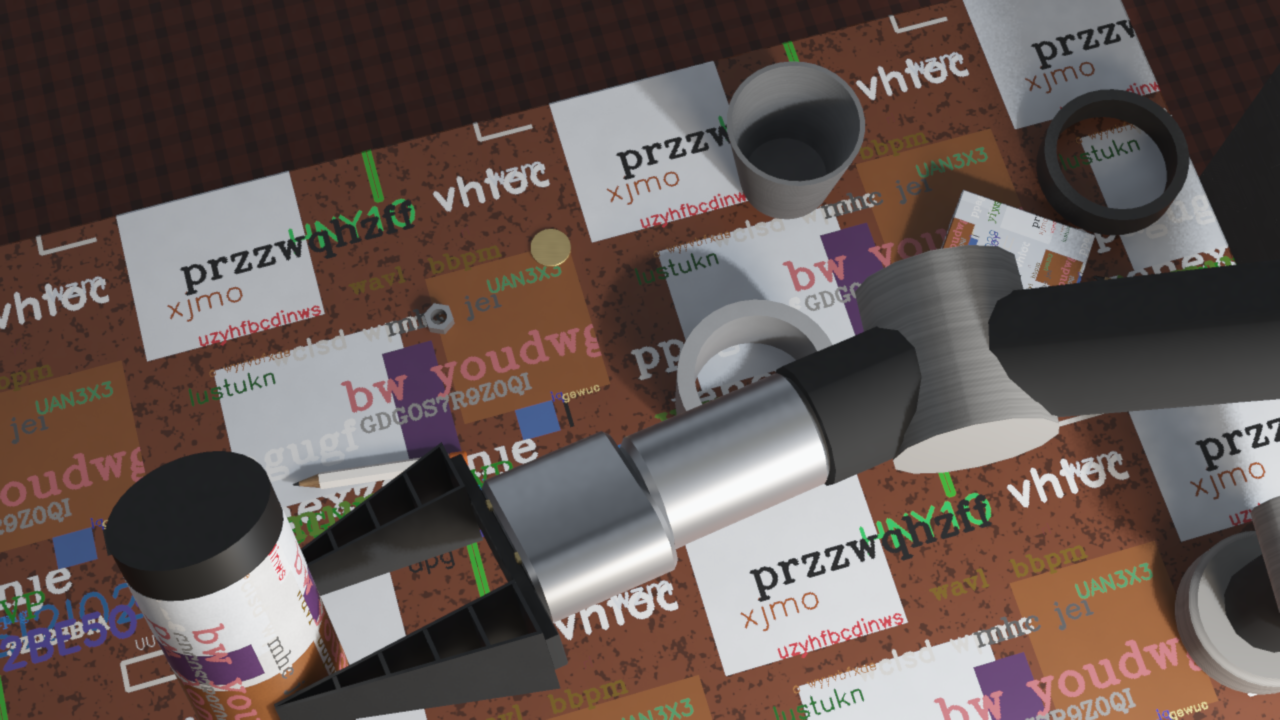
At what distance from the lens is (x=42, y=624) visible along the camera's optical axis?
1.039 meters

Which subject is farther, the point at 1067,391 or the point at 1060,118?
the point at 1060,118

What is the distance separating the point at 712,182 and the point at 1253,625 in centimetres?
42.0

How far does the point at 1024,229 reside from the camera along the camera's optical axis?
1098mm

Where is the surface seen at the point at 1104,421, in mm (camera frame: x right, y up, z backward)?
(283, -37, -1085)

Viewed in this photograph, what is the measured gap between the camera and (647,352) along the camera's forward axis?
109.8 cm

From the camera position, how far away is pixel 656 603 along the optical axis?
1.046m

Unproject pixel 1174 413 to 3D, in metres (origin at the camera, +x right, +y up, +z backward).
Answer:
(0.326, -0.033, -1.087)

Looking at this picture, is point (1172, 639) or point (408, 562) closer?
point (408, 562)

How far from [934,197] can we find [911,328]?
1.444 feet

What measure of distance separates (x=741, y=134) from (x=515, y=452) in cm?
24.1

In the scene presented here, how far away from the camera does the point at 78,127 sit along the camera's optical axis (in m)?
1.916

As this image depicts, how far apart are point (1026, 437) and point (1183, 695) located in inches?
15.02

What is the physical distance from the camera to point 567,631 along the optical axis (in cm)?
104.0

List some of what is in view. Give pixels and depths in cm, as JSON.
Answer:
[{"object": "cup", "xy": [793, 136], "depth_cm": 114.0}]

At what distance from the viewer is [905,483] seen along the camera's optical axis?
3.514ft

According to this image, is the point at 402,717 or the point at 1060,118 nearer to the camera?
the point at 402,717

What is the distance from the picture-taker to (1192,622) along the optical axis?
3.323 feet
